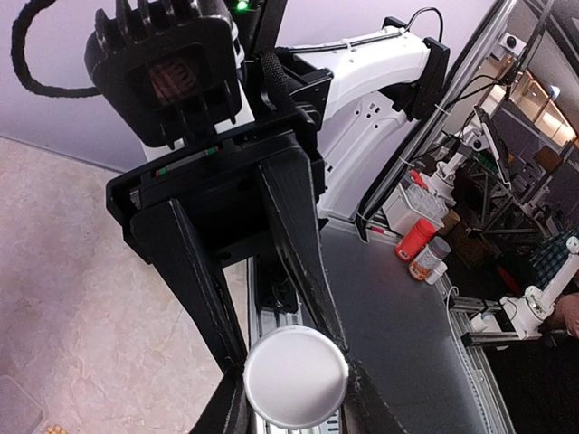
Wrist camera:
Guess how far point (291, 335) is from the lens. [cm] Answer in JSON.
Answer: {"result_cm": 8.3}
Length of the straight line joining point (17, 225) and point (75, 342)? [cm] Answer in JSON.
Answer: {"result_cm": 21.5}
What distance separates point (290, 317) from the camera? [cm] Answer in JSON.
Answer: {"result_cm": 48.8}
What's the distance to point (241, 172) from the camera position? [cm] Answer in JSON.
Answer: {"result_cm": 12.5}
